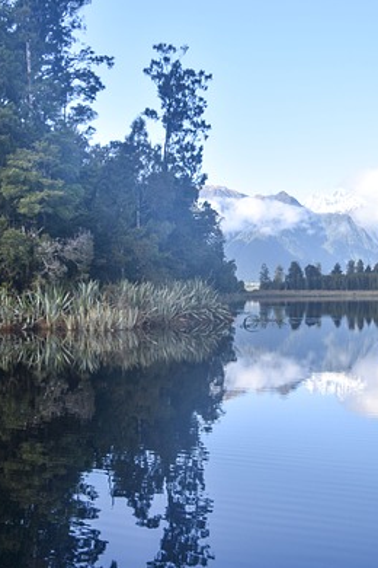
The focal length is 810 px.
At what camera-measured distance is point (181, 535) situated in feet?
27.8

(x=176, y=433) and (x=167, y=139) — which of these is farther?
(x=167, y=139)

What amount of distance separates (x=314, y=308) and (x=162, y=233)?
2858cm

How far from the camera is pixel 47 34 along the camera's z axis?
46.4m

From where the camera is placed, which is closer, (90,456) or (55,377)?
(90,456)

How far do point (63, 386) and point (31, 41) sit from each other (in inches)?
1053

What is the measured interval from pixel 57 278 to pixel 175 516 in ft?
94.1

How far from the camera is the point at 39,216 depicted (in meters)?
39.0

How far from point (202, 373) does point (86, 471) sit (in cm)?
1243

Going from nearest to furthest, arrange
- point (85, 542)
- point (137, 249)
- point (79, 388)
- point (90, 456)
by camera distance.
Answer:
point (85, 542) < point (90, 456) < point (79, 388) < point (137, 249)

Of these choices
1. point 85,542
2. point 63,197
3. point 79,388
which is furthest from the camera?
point 63,197

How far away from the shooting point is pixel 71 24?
47539 millimetres

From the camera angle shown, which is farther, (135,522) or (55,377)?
(55,377)

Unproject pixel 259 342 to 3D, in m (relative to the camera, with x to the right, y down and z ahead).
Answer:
(3.11, 2.60, 35.80)

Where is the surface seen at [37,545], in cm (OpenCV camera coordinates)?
(-148, 254, 793)

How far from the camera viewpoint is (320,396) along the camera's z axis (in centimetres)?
1881

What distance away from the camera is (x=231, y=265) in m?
79.3

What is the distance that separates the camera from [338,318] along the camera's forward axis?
190 feet

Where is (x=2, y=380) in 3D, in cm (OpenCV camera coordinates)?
(-459, 238, 2016)

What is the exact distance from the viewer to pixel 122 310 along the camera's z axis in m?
38.4

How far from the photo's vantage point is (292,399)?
60.5 ft

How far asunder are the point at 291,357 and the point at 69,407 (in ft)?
45.3

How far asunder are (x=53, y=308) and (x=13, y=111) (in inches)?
413
